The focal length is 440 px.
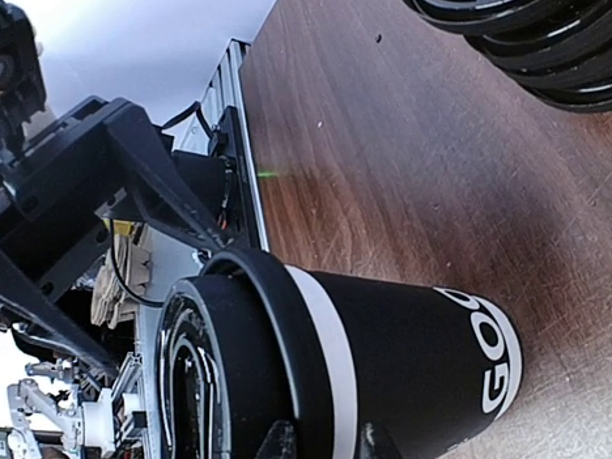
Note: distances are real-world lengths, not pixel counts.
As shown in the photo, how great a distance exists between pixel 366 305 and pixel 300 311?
0.025 meters

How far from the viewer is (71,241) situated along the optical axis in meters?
0.197

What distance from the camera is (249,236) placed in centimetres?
37.9

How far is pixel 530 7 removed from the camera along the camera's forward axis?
0.326 ft

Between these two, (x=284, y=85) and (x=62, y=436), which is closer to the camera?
(x=284, y=85)

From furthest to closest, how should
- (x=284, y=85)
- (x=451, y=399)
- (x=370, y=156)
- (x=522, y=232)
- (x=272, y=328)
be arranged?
(x=284, y=85)
(x=370, y=156)
(x=522, y=232)
(x=451, y=399)
(x=272, y=328)

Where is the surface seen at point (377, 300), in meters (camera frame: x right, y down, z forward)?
(0.021, 0.021, 0.128)

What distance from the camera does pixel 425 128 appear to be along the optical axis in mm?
225

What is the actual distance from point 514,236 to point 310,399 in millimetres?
120

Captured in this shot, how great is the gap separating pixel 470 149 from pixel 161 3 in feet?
1.402

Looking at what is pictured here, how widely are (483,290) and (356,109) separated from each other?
151 mm

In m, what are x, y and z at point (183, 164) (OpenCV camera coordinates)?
(-0.112, -0.059, 0.392)

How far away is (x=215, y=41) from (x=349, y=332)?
20.00 inches

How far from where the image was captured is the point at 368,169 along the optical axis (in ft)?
0.862

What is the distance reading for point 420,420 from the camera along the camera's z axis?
11.7 cm

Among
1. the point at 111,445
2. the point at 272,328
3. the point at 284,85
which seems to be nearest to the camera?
the point at 272,328

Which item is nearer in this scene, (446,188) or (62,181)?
(62,181)

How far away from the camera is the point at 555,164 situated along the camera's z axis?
0.157 meters

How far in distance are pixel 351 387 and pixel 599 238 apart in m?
0.108

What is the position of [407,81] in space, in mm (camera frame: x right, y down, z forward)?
(58, -84, 240)

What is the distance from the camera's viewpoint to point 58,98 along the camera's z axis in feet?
1.851

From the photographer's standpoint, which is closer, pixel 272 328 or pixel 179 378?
pixel 272 328

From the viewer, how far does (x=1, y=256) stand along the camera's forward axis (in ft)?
0.469
